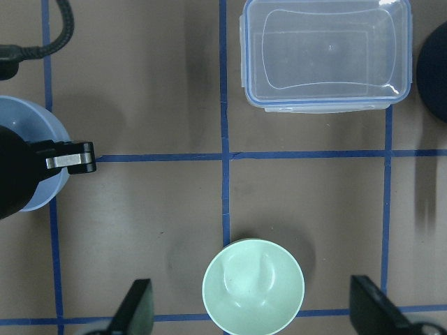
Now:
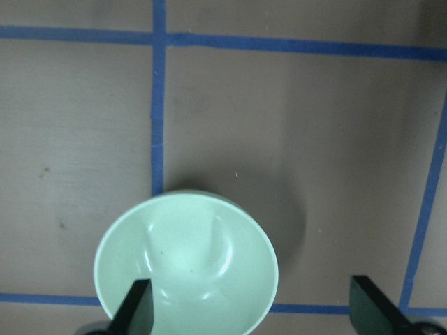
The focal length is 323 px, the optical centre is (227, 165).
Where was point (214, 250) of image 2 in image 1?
[262, 275]
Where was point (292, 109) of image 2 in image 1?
[301, 188]
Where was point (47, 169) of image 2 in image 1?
[162, 232]
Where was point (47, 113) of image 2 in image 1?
[163, 200]
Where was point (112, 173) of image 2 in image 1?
[200, 232]
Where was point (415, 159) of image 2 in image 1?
[374, 211]
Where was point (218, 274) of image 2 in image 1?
[267, 290]
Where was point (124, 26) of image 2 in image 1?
[207, 151]
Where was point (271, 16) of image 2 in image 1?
[284, 141]
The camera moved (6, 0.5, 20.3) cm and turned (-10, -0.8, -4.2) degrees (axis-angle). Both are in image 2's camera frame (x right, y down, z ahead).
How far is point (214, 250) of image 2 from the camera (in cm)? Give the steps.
In image 1: (262, 275)
Lens distortion: small
With the camera's turn undone = (262, 275) rotated by (10, 0.8, 4.2) degrees = (259, 217)
Parallax in x = 259 - 214 = 45 px
Pixels from centre = 259 - 227 = 32 px
Depth = (focal length * move right - pixels from centre * move ahead) / parallax = (323 * 6 - 32 * 20.3) / 45 = (1938 - 649.6) / 45 = 1288.4 / 45 = 28.6 cm
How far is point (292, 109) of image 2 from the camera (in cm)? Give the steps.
In image 1: (301, 188)
Lens distortion: small
With the camera's turn undone = (301, 188) rotated by (10, 0.8, 4.2) degrees = (306, 137)
Parallax in y = 137 - 109 = 28 px
Pixels from centre = 137 - 165 = -28 px
Depth = (focal length * move down - pixels from centre * move ahead) / parallax = (323 * 0.5 - (-28) * 20.3) / 28 = (161.5 - (-568.4)) / 28 = 729.9 / 28 = 26.1 cm
